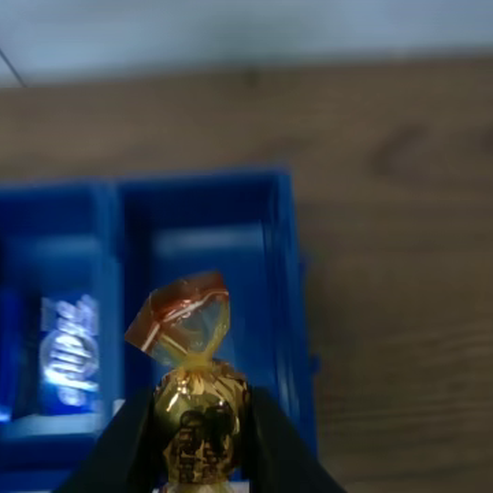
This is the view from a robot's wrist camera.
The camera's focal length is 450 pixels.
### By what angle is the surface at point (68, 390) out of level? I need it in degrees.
17

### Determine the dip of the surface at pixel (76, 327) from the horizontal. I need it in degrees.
13

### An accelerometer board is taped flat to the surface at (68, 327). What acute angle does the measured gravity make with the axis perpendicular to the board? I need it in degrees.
11

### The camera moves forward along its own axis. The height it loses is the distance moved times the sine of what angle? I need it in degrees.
74

